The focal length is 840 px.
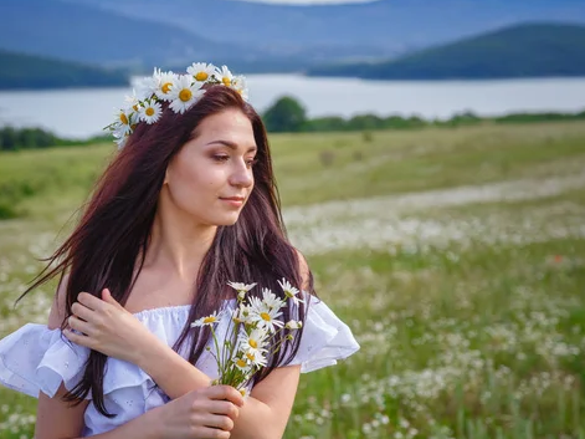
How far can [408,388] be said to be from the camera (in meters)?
6.52

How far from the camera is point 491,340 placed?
8.10 m

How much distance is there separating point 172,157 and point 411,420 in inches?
151

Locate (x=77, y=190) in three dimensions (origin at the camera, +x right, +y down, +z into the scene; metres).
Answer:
(-6.89, -0.92, 26.85)

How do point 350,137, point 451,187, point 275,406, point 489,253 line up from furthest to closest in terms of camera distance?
point 350,137
point 451,187
point 489,253
point 275,406

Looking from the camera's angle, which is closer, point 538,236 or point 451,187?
point 538,236

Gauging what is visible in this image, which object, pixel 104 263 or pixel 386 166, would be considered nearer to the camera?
pixel 104 263

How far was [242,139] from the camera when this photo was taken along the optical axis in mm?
2916

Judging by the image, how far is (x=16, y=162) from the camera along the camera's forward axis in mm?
29233

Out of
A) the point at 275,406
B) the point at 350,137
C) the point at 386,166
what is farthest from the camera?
the point at 350,137

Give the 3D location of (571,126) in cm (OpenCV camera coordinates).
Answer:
(1105, -368, 3311)

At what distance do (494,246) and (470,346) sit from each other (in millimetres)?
4943

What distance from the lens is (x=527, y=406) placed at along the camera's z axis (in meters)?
6.36

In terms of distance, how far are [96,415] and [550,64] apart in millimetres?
43347

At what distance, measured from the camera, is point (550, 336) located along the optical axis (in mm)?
8016

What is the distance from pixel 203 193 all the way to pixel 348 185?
2407cm

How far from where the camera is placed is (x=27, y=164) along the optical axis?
28.8 m

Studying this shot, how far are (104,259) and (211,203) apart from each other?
45cm

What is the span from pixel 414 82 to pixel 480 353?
32.9 meters

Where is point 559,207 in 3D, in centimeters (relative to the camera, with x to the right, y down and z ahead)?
(522, -24, 1639)

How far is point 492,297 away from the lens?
9.52 metres

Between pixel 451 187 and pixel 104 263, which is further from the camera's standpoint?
pixel 451 187

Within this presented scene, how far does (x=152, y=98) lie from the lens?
306 cm
